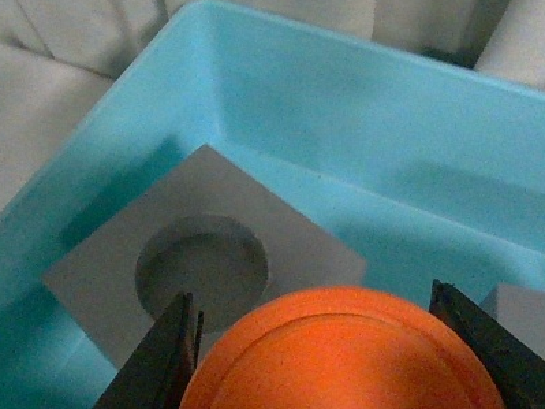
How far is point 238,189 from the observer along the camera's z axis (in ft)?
0.74

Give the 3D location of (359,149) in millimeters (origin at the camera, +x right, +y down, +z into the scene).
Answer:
(48, -30, 300)

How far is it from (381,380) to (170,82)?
219 mm

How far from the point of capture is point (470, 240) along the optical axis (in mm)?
305

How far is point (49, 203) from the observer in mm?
216

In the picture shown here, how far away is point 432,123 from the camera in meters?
0.27

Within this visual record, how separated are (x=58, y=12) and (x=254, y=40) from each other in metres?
0.15

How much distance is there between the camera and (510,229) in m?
0.30

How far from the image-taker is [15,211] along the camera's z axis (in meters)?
0.20

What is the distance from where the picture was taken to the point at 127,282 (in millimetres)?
202

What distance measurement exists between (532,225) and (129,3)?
0.25 m

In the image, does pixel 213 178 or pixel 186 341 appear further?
pixel 213 178

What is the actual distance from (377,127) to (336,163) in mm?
42

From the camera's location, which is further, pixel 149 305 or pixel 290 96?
pixel 290 96

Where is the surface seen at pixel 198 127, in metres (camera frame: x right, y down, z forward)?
(-0.043, -0.044, 0.312)

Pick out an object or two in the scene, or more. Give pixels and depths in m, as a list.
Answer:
- orange cylinder (344, 398): 0.076 m
- blue box (260, 90): 0.298 m

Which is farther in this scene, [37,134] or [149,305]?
[37,134]

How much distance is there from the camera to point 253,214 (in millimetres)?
218
